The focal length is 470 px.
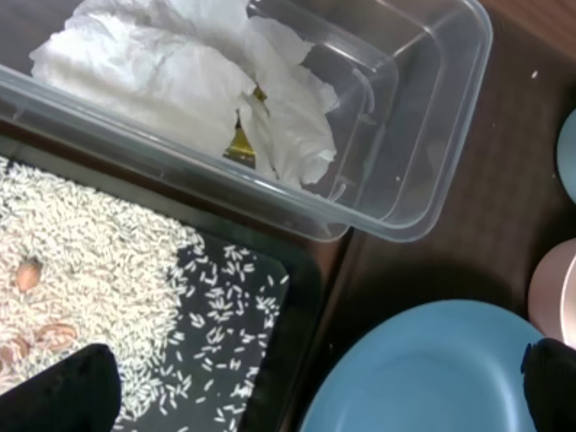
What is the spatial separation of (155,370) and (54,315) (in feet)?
0.209

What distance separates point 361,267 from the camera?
314 mm

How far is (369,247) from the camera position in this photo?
316mm

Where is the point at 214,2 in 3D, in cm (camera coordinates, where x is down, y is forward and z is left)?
(-12.4, 27.2, 4.3)

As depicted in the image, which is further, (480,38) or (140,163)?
(140,163)

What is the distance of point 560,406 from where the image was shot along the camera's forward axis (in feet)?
0.260

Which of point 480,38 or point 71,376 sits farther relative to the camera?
point 480,38

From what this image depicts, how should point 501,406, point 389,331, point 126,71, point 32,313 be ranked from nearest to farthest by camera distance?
point 126,71 → point 32,313 → point 389,331 → point 501,406

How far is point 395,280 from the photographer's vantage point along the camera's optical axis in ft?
1.050

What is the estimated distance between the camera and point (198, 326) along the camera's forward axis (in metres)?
0.287

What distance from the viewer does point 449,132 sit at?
0.762 ft

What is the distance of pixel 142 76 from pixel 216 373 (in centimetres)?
17.5

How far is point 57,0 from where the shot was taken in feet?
0.914

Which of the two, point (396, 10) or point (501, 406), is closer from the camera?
point (396, 10)

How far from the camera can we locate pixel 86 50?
214 millimetres

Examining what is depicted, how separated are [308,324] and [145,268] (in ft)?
0.342

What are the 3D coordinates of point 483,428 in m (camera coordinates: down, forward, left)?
(0.149, 0.324, -0.137)

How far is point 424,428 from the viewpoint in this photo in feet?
1.037

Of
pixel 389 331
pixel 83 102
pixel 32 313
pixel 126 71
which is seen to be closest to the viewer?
pixel 83 102

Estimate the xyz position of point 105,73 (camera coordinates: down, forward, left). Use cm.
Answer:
(-6.5, 21.7, 8.3)

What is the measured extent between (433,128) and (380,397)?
0.177m

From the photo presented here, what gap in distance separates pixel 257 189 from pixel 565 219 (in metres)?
0.273

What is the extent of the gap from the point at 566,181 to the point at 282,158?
24.1 centimetres
